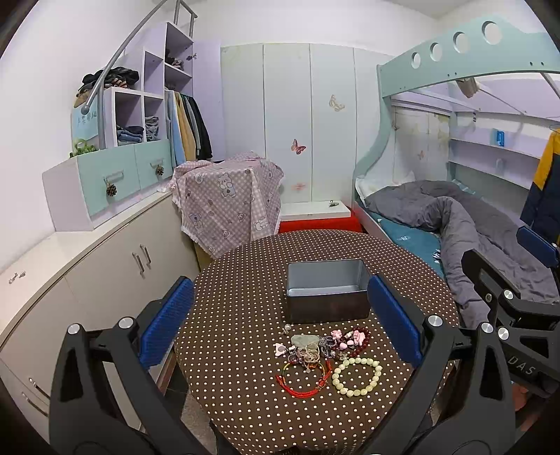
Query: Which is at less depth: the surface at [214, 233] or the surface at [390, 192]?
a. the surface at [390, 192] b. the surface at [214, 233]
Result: b.
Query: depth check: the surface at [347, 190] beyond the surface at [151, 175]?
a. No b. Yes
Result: b.
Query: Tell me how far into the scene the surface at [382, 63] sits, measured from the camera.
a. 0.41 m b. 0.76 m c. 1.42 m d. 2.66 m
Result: c.
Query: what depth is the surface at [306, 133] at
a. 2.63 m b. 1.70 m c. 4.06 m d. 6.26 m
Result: b.
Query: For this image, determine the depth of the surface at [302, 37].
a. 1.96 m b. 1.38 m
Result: b.
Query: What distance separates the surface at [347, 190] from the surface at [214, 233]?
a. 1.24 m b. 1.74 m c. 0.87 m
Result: a.
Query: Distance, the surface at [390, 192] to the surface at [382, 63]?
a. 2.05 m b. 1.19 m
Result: b.
